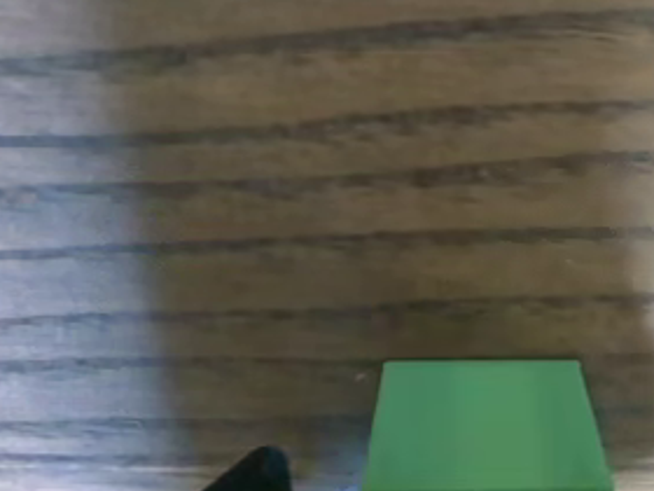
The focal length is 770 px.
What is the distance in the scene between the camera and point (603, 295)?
0.307ft

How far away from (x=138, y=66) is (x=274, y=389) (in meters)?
0.044

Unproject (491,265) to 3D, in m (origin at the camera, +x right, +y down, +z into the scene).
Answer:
(0.021, 0.002, 0.095)

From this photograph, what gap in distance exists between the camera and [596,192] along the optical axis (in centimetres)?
8.9

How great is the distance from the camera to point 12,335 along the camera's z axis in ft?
0.360

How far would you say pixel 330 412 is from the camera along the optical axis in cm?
10.6

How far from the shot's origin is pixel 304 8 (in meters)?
0.088

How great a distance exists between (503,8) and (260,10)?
0.027 metres

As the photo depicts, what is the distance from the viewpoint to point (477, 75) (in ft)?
0.287

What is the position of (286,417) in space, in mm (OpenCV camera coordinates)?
(-5, 23, 107)

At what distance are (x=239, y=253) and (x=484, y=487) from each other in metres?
0.043

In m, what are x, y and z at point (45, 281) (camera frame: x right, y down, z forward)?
(-0.035, 0.005, 0.106)

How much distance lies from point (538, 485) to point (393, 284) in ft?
0.108

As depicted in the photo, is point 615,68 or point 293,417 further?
point 293,417

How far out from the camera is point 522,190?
91mm

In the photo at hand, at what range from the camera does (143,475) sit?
11.4cm

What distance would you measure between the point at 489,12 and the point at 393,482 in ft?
0.171

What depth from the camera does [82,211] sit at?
0.102m

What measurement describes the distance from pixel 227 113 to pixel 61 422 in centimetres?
5.0

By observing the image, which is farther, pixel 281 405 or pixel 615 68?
pixel 281 405

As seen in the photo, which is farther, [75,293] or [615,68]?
[75,293]
